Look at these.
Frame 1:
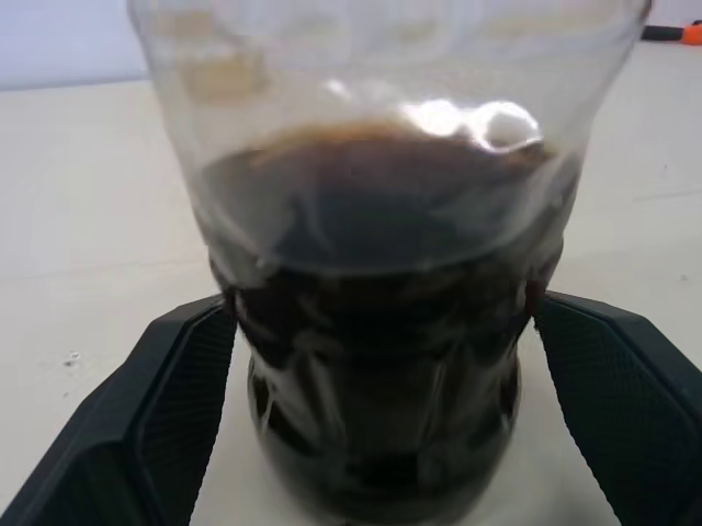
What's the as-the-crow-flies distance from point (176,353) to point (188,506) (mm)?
~24 millimeters
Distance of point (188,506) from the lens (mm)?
~67 millimeters
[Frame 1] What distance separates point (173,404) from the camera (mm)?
~65 millimeters
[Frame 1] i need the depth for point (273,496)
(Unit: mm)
~90 millimeters
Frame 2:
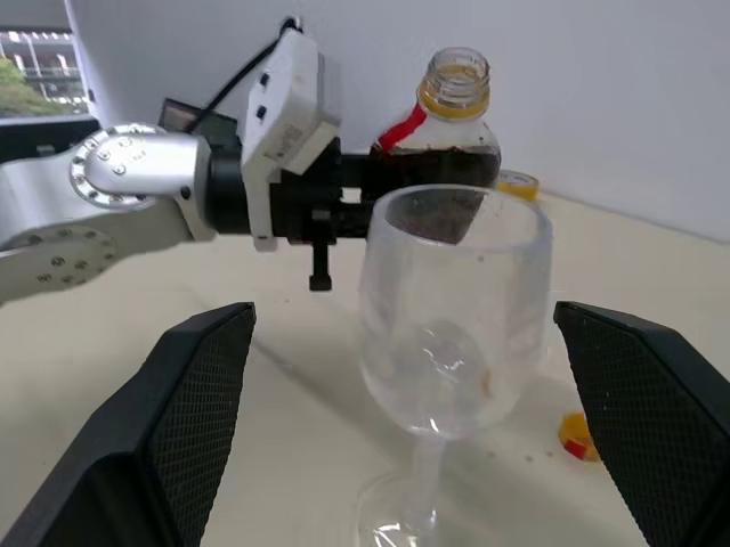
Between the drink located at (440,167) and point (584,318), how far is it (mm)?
~140 millimeters
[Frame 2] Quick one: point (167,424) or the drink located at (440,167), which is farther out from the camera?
the drink located at (440,167)
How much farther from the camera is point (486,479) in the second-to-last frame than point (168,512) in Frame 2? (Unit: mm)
27 millimeters
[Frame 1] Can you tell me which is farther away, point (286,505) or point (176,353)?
point (286,505)
